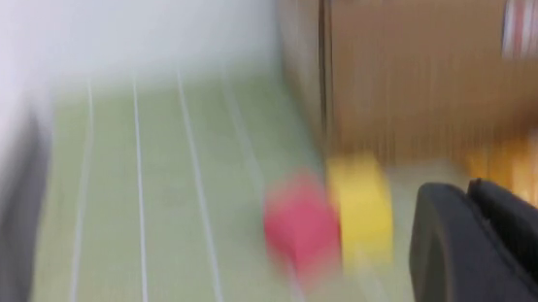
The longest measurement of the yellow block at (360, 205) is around 8.6 centimetres.
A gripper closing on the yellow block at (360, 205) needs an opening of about 3.8 centimetres.
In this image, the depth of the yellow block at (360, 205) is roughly 40.5 centimetres.
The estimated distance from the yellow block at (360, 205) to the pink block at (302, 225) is 4.5 centimetres.
